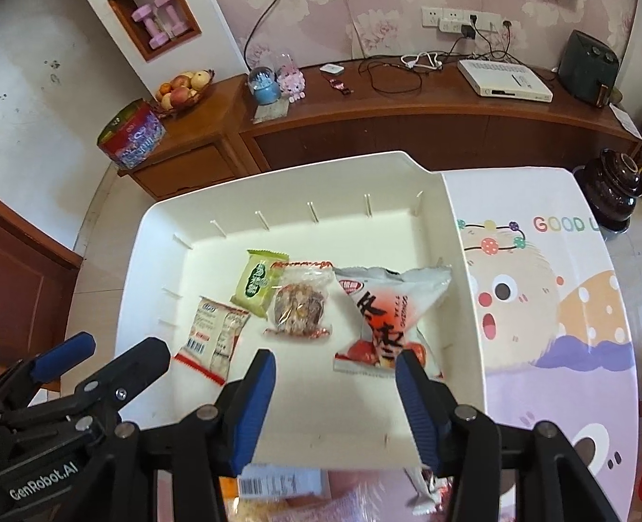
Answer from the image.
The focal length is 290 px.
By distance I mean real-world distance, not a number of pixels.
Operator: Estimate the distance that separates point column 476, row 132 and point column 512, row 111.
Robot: I get 6.5 inches.
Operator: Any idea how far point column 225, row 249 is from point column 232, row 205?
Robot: It comes to 2.6 inches.
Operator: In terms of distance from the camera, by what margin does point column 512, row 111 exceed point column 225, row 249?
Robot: Looks like 15.8 inches.
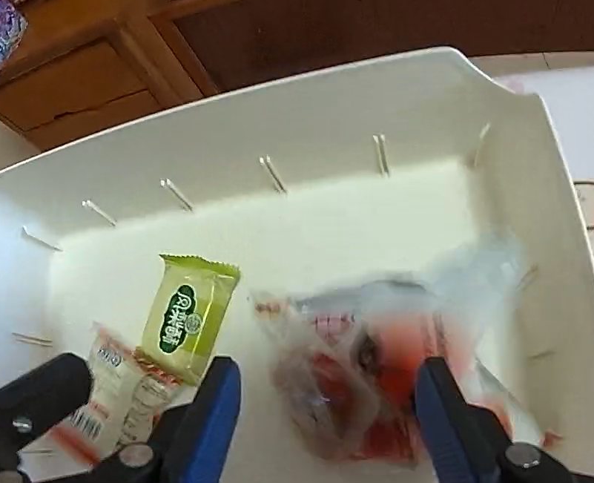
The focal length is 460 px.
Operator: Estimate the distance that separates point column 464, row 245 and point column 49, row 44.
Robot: I get 33.7 inches.
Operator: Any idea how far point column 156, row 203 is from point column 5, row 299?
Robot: It comes to 4.7 inches.
